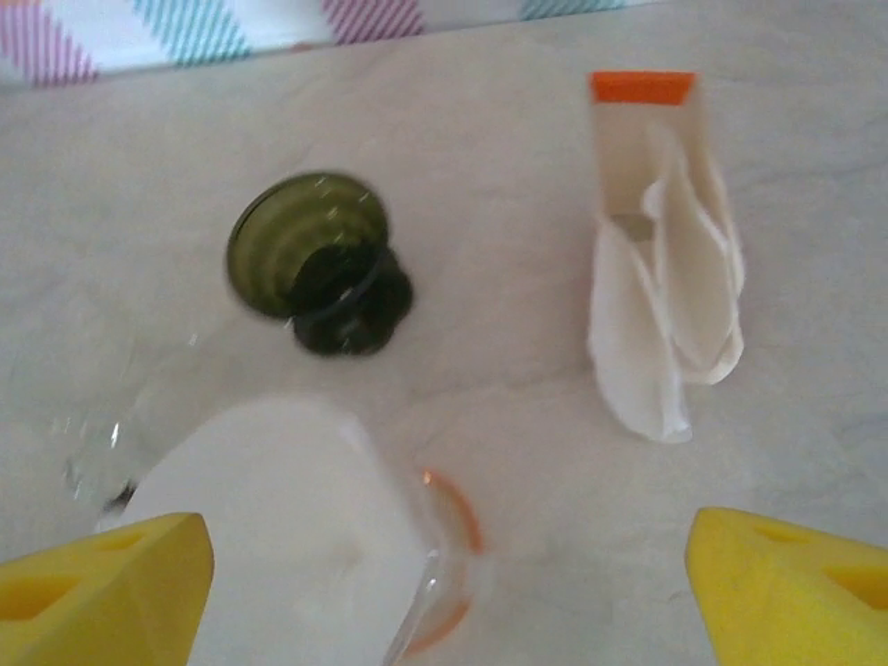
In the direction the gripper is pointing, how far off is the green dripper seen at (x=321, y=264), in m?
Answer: 0.284 m
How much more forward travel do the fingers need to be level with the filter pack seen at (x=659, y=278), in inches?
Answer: 7.9 in
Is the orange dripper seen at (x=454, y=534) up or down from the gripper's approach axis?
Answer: down
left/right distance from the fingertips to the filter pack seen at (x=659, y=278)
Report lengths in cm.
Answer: right: 11.3 cm
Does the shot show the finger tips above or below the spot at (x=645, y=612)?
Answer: above
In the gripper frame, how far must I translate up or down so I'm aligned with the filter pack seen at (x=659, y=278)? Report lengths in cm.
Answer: down: 2.6 cm
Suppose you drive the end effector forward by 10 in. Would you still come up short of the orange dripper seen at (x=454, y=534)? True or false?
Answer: false
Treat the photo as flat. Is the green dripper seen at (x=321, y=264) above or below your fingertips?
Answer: above
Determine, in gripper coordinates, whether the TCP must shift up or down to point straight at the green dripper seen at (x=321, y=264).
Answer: down
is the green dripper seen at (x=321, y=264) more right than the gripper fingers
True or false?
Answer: false
